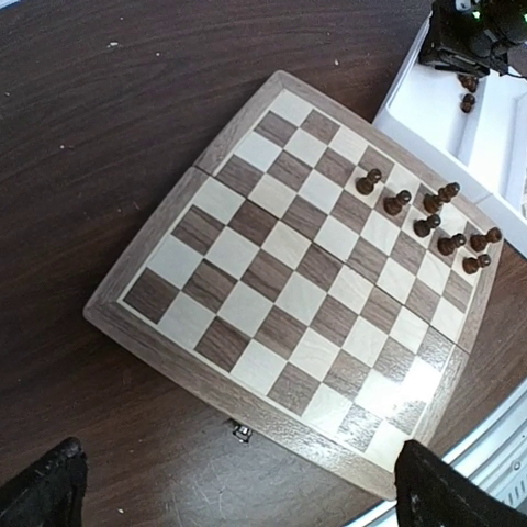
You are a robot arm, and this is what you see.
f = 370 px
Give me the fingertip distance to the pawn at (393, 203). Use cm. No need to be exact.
26 cm
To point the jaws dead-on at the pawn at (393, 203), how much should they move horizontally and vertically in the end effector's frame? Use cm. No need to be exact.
right 13 cm and up 2 cm
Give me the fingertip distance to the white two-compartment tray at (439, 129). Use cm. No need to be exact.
42 cm
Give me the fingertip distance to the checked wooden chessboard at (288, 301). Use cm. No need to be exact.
18 cm
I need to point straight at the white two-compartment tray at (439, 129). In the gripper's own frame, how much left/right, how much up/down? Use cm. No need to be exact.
right 23 cm and up 9 cm
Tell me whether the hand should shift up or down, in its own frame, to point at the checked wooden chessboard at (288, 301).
down
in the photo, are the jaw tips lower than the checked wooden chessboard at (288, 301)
yes
